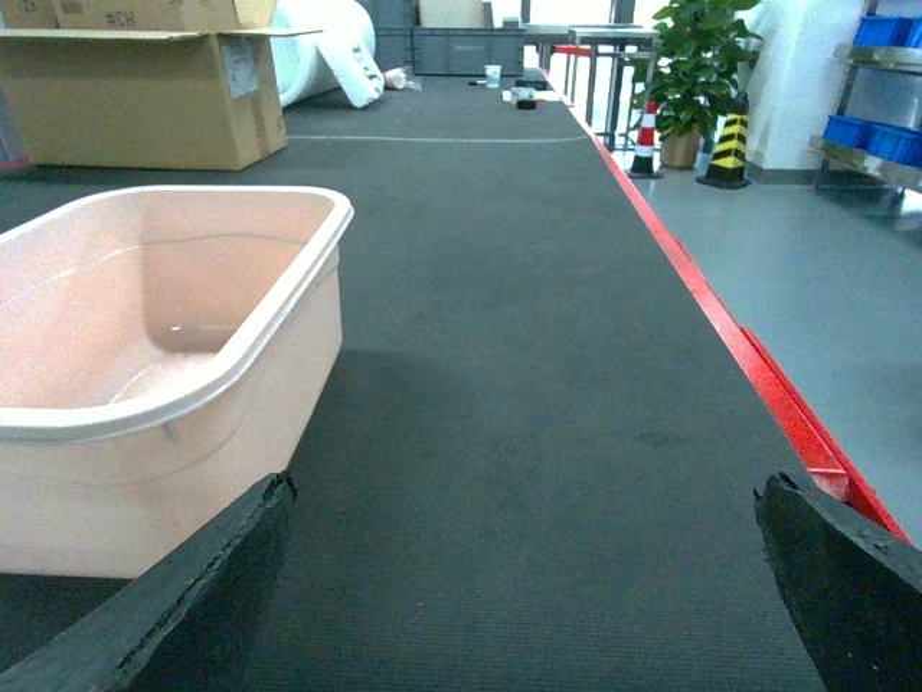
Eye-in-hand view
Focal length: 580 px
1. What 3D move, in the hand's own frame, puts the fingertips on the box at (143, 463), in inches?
6 in to the left, then 4 in down, then 5 in forward.
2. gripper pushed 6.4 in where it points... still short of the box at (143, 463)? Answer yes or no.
No.
